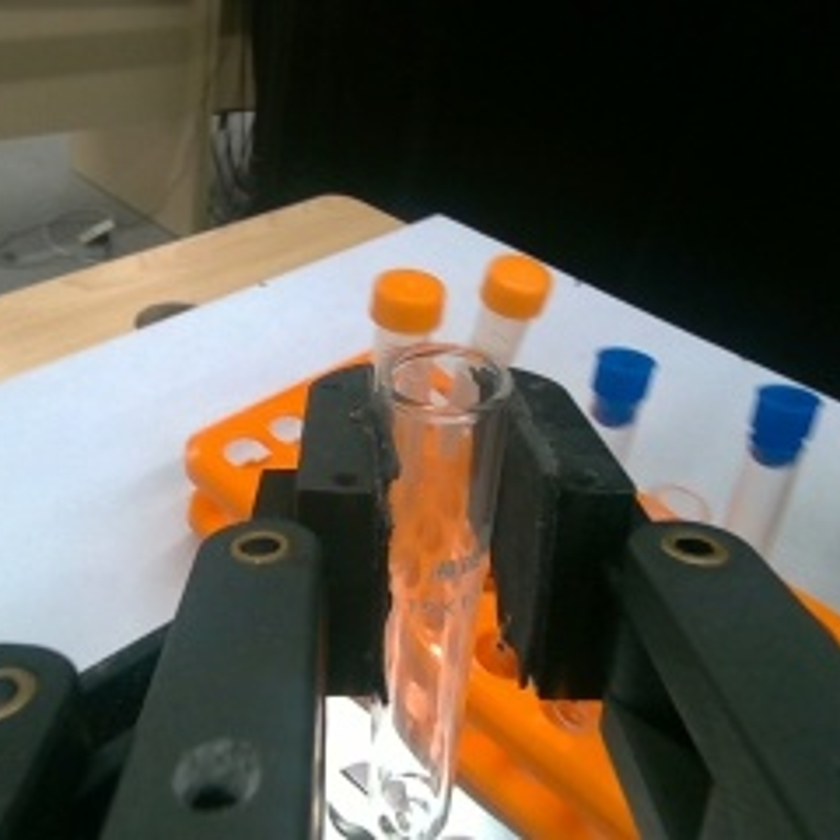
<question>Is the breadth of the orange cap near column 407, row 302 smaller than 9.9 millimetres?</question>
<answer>No</answer>
